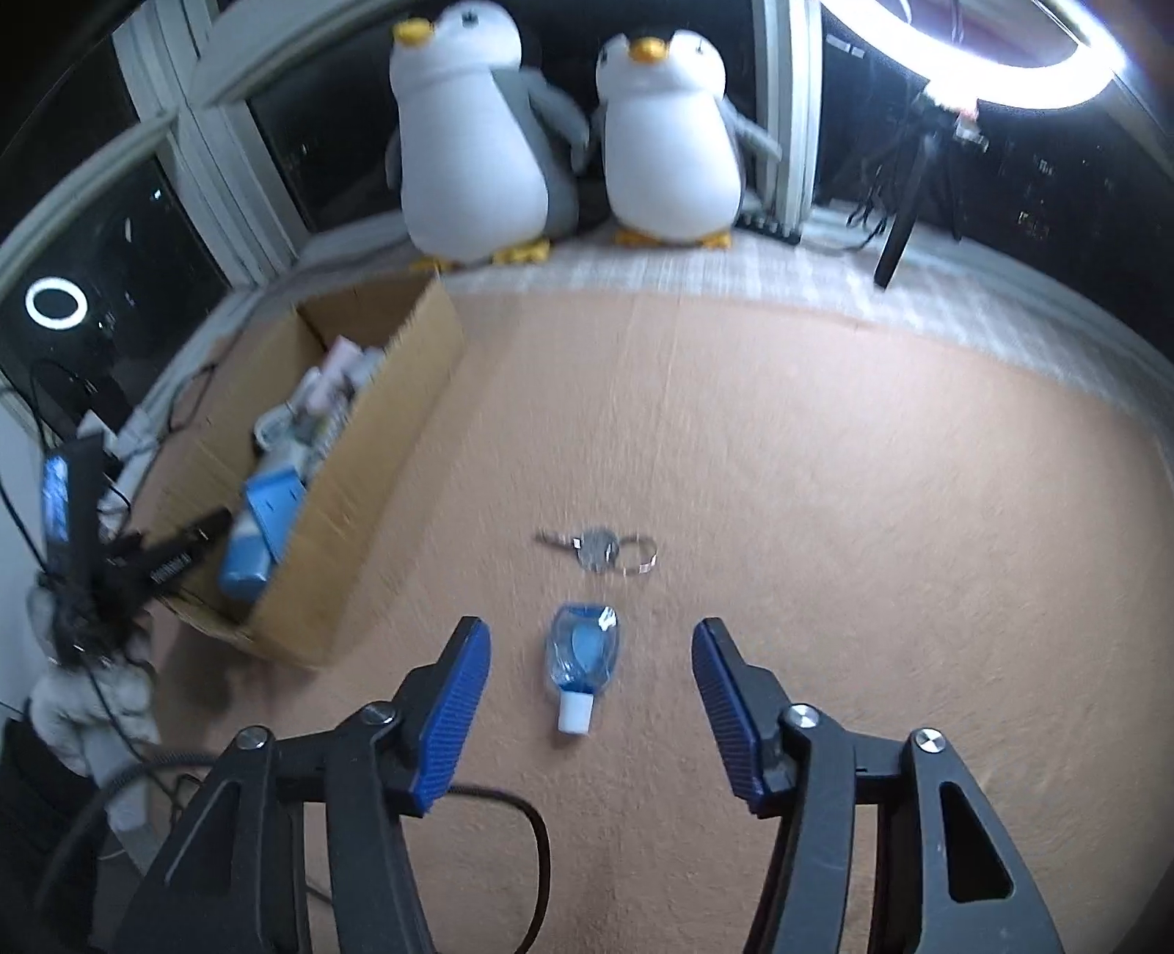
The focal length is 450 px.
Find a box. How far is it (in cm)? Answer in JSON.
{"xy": [360, 470], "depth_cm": 21.7}
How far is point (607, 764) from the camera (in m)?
0.171
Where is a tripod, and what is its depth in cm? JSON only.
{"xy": [911, 202], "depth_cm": 23.8}
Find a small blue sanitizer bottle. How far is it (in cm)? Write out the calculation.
Location: (582, 657)
Endpoints: (545, 667), (612, 671)
Span in pixels = sqrt((612 - 545)^2 + (671 - 667)^2) = 67 px
Actual span: about 2.8 cm
Distance = focal length * actual span / span in pixels = 450 * 2.8 / 67 = 18.8 cm
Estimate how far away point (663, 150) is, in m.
0.269
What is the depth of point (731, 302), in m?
0.301
